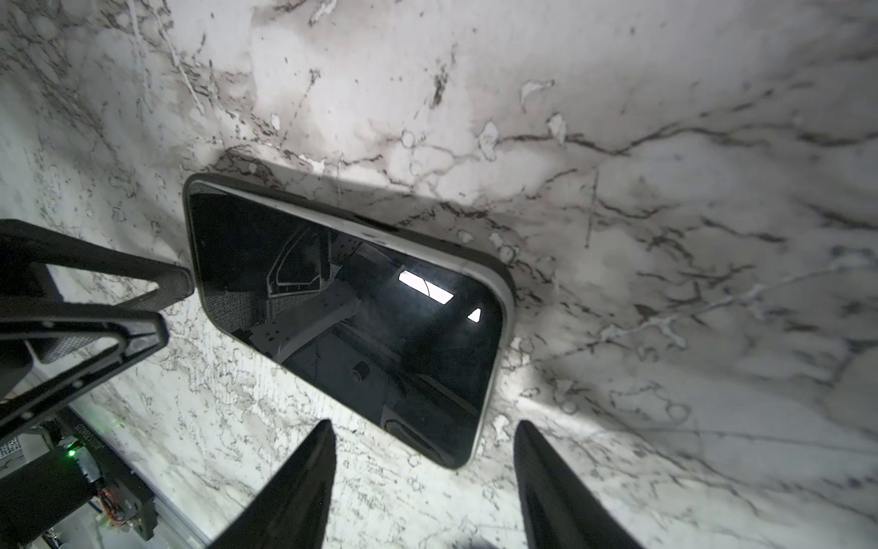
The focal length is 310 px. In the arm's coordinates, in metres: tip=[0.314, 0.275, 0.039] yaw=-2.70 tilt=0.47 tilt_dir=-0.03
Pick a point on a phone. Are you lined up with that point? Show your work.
Phone: pixel (376, 307)
Spot straight below the gripper: (443, 402)
Gap right in the image ≈ -0.027 m
Gap up in the image ≈ 0.030 m
Image right, in the arm's axes = (cos(yaw), sin(yaw)) = (cos(-2.70), sin(-2.70)) = (-0.904, -0.427)
Image up, in the arm's axes = (-sin(yaw), cos(yaw)) = (0.427, -0.904)
Move = gap right * image right + gap up * image up = -0.027 * (-0.904, -0.427) + 0.030 * (0.427, -0.904) = (0.037, -0.016) m
Goal = tip + move = (0.314, 0.275) + (0.037, -0.016) = (0.351, 0.259) m
Distance to move = sqrt(0.037^2 + (-0.016)^2) = 0.040 m
Lined up (within 0.02 m)? 0.040 >= 0.02, so no
